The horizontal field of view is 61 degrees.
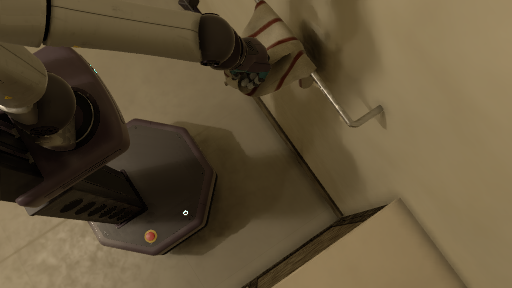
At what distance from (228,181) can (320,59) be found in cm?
104.0

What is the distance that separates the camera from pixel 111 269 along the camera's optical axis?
1.875 m

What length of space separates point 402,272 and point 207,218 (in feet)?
3.086

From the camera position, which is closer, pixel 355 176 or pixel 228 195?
pixel 355 176

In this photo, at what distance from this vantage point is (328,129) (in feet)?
4.226

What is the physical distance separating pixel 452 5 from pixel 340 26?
1.025ft

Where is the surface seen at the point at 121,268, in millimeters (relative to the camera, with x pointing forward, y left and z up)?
(1875, 575, -532)

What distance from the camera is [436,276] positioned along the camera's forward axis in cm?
104.2

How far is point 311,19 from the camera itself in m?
0.924

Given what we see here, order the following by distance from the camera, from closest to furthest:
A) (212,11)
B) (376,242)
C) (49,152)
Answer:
(49,152)
(376,242)
(212,11)

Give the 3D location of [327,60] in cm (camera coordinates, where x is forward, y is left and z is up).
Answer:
(97.9, -16.0, 18.6)

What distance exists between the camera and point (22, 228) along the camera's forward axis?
1.915m

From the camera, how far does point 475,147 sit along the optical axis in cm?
65.9

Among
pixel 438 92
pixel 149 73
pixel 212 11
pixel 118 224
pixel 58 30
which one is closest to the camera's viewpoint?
pixel 58 30

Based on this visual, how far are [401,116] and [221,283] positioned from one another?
4.238ft

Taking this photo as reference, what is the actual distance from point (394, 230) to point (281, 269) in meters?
0.550

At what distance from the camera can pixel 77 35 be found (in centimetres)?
54.0

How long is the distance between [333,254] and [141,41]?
0.705 meters

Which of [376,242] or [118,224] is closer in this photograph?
[376,242]

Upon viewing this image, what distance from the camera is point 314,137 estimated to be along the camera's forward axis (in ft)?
4.894

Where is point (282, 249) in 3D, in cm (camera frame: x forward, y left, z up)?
(188.5, -11.4, -45.3)

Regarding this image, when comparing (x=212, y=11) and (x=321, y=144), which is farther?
(x=212, y=11)

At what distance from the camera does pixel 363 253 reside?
1.055m
